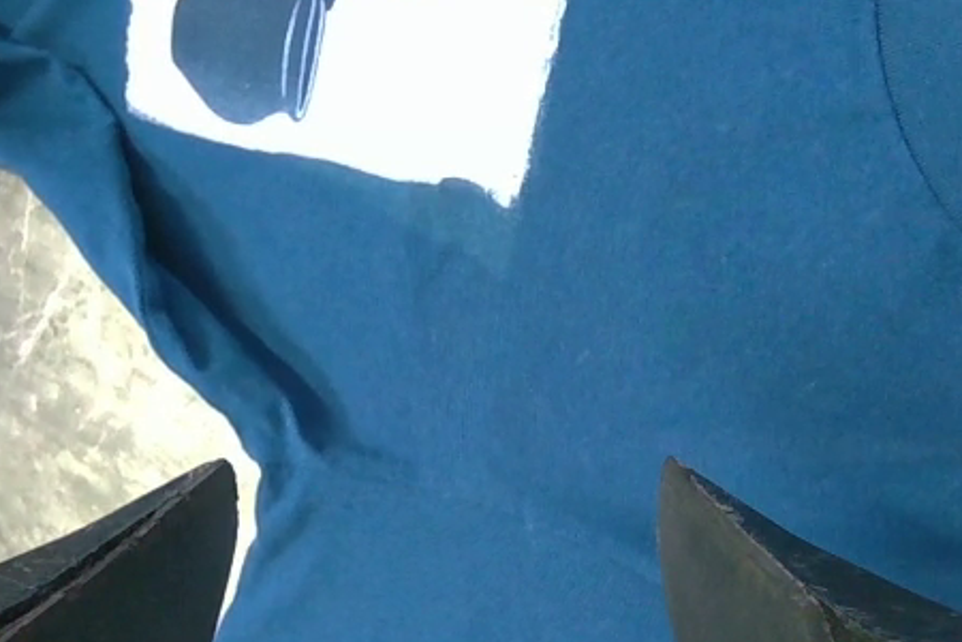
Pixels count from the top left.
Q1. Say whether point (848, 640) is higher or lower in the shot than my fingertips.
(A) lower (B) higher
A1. A

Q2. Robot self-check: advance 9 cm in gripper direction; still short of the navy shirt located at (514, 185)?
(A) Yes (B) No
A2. A

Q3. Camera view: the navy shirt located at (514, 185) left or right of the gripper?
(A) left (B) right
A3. B

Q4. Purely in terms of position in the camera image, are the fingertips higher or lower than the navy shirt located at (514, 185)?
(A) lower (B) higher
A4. A

